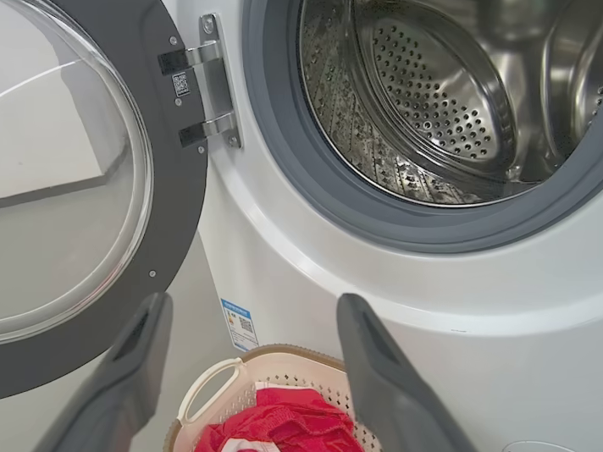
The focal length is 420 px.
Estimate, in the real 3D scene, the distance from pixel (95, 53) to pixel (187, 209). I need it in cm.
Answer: 17.7 centimetres
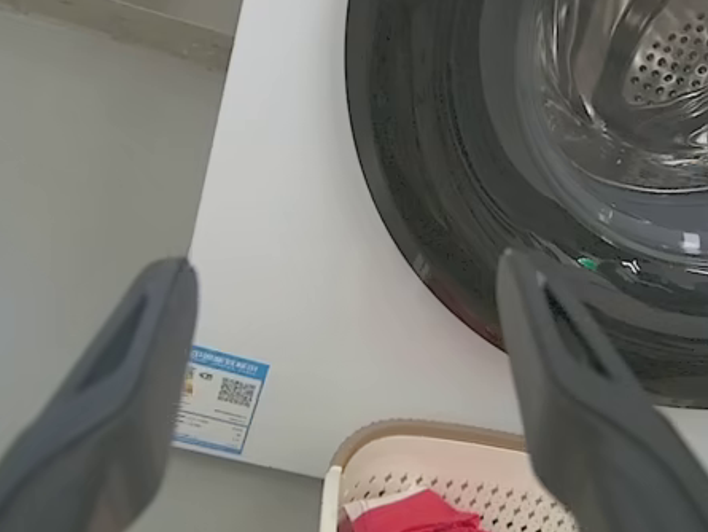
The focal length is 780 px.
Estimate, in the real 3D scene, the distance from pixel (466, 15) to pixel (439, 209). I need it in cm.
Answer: 11.9 centimetres
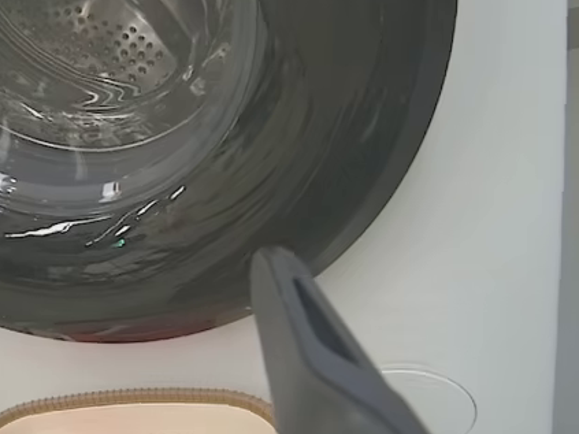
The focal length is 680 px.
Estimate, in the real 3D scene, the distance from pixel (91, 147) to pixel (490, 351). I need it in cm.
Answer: 31.0 centimetres
